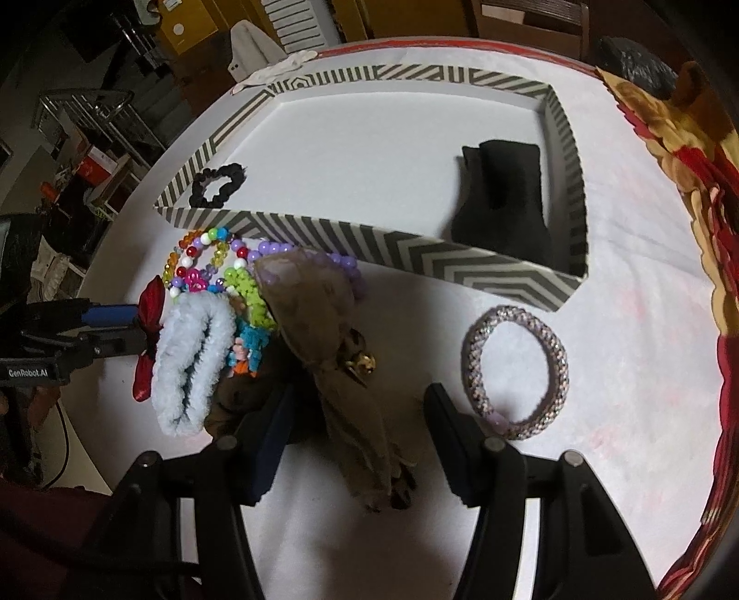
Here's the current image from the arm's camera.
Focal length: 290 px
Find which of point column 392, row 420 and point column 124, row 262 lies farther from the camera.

point column 124, row 262

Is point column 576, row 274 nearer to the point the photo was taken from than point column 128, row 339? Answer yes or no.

Yes

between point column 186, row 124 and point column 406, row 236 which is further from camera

point column 186, row 124

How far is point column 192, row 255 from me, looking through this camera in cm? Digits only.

19.5

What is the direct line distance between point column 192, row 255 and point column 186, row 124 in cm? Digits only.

271.0

